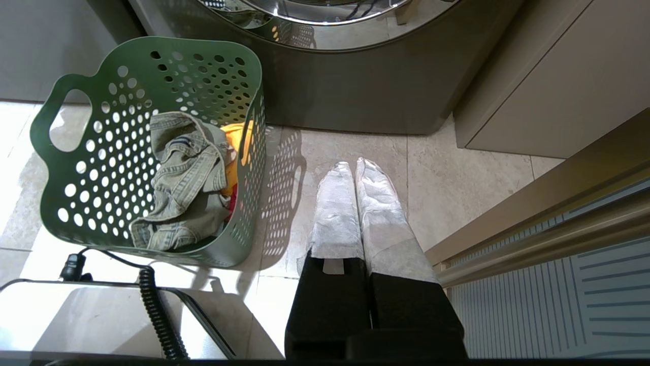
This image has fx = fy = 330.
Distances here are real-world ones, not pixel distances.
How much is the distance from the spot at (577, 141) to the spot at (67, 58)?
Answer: Approximately 119.6 cm
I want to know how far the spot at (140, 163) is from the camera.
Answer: Approximately 66.8 cm
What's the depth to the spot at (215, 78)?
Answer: Approximately 65.5 cm
